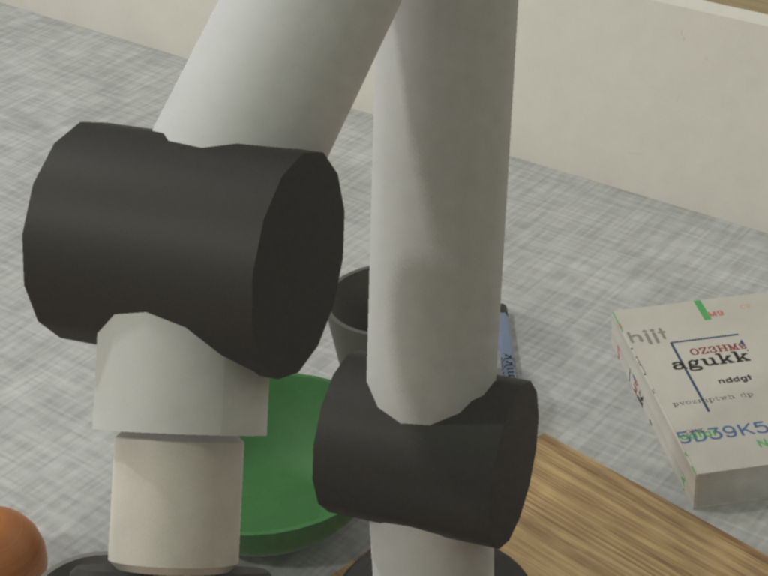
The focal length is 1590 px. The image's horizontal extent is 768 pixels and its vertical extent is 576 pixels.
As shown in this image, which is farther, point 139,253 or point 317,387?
point 317,387

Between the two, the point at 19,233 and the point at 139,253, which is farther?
the point at 19,233

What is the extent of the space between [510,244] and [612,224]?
87 millimetres

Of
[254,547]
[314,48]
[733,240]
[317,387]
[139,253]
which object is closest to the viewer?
[139,253]

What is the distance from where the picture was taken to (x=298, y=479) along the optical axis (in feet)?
3.326

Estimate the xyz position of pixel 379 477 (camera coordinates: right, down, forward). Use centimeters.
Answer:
(-0.2, 9.3, 78.1)

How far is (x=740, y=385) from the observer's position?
3.406ft

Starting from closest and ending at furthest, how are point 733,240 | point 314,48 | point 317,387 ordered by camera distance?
point 314,48
point 317,387
point 733,240

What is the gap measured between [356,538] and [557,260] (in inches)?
13.85

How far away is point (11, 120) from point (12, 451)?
20.44 inches

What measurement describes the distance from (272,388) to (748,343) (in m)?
0.324

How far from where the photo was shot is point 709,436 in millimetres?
994

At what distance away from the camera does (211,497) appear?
1.896 ft

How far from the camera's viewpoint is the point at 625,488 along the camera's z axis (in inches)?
39.13

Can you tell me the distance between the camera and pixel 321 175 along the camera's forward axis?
0.593 metres

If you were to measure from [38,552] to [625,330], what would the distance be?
0.428 metres

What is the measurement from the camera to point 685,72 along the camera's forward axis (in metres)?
1.235

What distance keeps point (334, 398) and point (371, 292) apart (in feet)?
0.195

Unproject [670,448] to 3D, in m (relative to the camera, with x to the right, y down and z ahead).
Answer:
(0.183, 0.102, 1.013)

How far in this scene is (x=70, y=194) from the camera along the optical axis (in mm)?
574

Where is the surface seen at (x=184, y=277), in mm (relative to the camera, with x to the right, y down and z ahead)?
(-70, -4, 558)

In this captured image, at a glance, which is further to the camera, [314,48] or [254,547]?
[254,547]

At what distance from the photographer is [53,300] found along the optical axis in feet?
1.918
